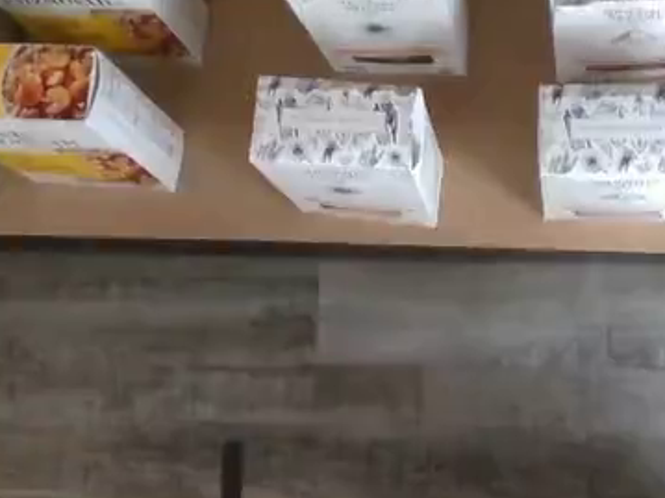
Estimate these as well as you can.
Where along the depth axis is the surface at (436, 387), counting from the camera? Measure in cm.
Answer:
100.8 centimetres
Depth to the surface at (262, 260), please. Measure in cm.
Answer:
106.4 centimetres
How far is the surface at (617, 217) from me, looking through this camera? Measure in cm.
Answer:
90.5 centimetres
